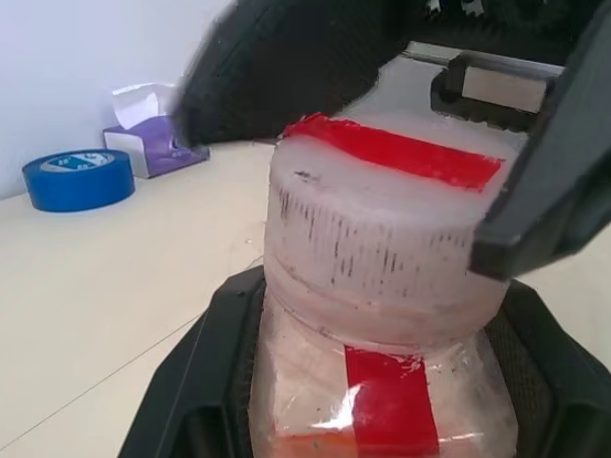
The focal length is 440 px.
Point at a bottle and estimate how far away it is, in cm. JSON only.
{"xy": [380, 404], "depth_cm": 6.2}
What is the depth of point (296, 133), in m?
0.072
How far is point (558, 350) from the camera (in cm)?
6.6
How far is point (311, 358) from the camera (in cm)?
6.6
